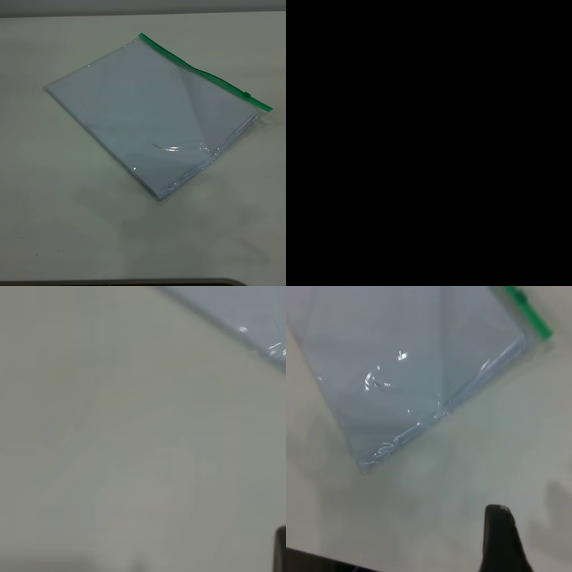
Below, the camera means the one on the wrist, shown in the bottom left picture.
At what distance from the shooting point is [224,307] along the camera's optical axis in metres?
0.489

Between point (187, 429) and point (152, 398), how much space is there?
3.4 cm

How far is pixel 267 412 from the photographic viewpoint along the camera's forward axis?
47.7 centimetres

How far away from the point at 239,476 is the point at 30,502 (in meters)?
0.149

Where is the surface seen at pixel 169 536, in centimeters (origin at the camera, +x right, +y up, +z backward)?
(1.8, -7.5, -45.0)

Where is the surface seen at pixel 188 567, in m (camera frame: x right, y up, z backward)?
(0.031, -0.096, -0.447)

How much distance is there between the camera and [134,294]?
0.486m

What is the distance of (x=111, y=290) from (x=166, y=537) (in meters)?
0.187

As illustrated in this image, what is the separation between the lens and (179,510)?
1.493 ft

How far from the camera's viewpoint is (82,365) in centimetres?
47.0

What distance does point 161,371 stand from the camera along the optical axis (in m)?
0.475

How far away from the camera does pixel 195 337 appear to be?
0.483 m

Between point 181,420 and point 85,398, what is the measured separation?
70 millimetres

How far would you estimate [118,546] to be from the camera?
1.462 feet

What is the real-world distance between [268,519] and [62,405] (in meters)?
0.168

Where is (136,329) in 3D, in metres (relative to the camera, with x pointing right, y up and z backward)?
(-0.005, 0.074, -0.480)

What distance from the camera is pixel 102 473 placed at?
455 mm

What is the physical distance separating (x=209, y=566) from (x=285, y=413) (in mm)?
127
